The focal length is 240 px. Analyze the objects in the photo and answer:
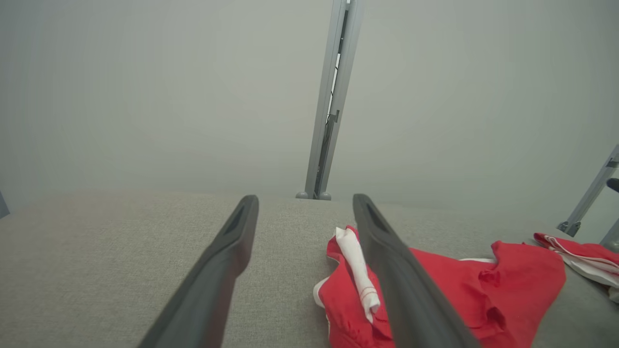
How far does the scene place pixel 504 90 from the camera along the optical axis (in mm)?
653

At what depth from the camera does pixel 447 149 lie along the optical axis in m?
0.72

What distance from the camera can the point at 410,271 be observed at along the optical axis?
2.62 inches

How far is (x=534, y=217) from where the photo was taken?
862mm

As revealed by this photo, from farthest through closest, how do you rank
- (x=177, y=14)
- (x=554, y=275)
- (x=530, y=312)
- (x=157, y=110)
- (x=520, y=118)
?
(x=520, y=118) → (x=157, y=110) → (x=177, y=14) → (x=554, y=275) → (x=530, y=312)

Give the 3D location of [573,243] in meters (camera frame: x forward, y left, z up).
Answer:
(0.389, -0.462, -0.103)

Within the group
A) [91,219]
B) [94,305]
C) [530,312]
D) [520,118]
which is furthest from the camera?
[520,118]

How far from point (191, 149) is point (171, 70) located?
20.0 centimetres

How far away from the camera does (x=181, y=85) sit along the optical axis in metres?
0.59

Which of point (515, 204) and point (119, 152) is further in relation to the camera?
point (515, 204)

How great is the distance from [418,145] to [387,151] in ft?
0.31

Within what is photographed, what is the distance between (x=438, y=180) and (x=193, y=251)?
2.458 feet

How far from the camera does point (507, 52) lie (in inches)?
24.01

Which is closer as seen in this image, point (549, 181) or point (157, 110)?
point (157, 110)

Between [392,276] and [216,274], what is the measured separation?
0.05 metres

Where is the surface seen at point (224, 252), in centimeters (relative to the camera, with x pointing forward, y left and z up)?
(7.3, 2.6, -2.1)

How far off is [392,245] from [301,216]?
318 millimetres

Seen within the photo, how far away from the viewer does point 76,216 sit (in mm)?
319

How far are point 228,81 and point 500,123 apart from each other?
78.8 centimetres

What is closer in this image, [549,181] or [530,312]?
[530,312]

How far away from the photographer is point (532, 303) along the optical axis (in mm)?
235

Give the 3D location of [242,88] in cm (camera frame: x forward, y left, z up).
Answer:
(60.1, 16.8, 24.4)

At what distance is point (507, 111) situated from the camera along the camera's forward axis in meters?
0.68
